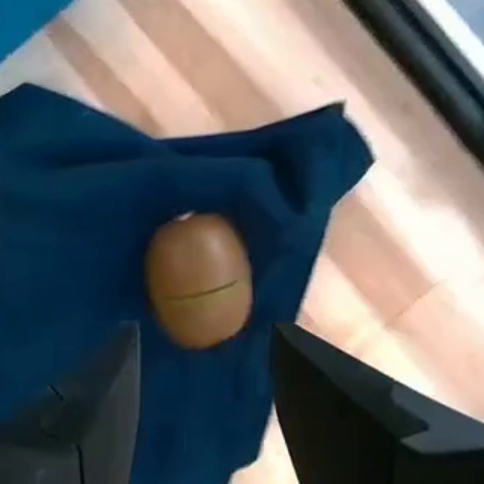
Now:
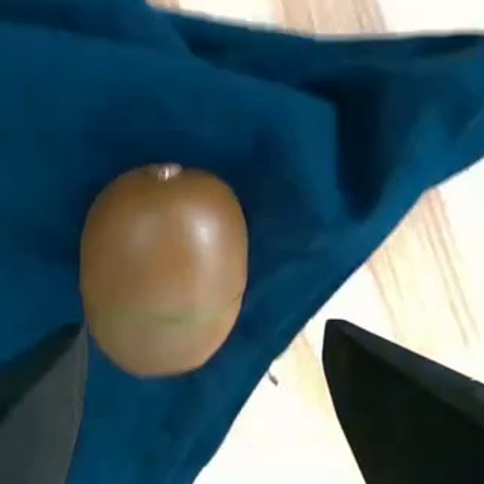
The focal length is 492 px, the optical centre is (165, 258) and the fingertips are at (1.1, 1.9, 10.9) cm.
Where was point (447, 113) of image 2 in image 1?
[324, 148]
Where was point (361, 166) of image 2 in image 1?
[293, 188]
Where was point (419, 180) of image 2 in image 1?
[325, 185]
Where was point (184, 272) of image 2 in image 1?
[209, 270]
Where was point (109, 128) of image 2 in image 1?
[145, 204]
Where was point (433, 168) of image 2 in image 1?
[330, 178]
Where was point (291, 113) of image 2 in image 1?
[245, 171]
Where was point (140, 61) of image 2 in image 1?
[155, 166]
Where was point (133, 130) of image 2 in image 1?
[159, 201]
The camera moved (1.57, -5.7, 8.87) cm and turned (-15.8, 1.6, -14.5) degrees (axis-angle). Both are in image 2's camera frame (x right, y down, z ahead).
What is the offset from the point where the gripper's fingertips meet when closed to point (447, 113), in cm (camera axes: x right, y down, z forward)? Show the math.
Match in image 1: (324, 148)
Lens distortion: small
Corrected for the turn = (324, 148) rotated by (15.8, -1.6, 14.5) degrees = (366, 43)
Shift in x = 366 - 447 = -81 px
Pixels from centre = 366 - 165 = 201 px
Depth = (focal length * move right - pixels from centre * move ahead) / shift = (492 * 1.57 - 201 * 8.87) / (-81) = (772.44 - 1782.87) / (-81) = -1010.43 / (-81) = 12.5 cm
Right of the camera = (x - centre x) * depth / focal length = (447 - 165) * 12.5 / 492 = 7.2 cm
Down from the camera = (y - centre y) * depth / focal length = (113 - 258) * 12.5 / 492 = -3.7 cm
Offset = (right, down, depth) - fingertips = (7.2, -3.7, 12.5) - (1.1, 1.9, 10.9) = (6.1, -5.6, 1.6) cm
Would the fingertips close on that exact spot? no
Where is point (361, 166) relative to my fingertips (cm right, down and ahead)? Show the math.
Match in image 1: (293, 188)
Lens distortion: small
Corrected for the turn = (293, 188) rotated by (15.8, -1.6, 14.5) degrees = (319, 79)
Shift in y = 79 - 166 = -87 px
Pixels from centre = 79 - 258 = -179 px
Depth = (focal length * move down - pixels from centre * move ahead) / shift = (492 * (-5.7) - (-179) * 8.87) / (-87) = (-2804.4 - (-1587.73)) / (-87) = -1216.67 / (-87) = 14.0 cm
Right of the camera = (x - centre x) * depth / focal length = (361 - 165) * 14.0 / 492 = 5.6 cm
Down from the camera = (y - centre y) * depth / focal length = (166 - 258) * 14.0 / 492 = -2.6 cm
Offset = (right, down, depth) - fingertips = (5.6, -2.6, 14.0) - (1.1, 1.9, 10.9) = (4.5, -4.5, 3.1) cm
Would the fingertips close on that exact spot? no
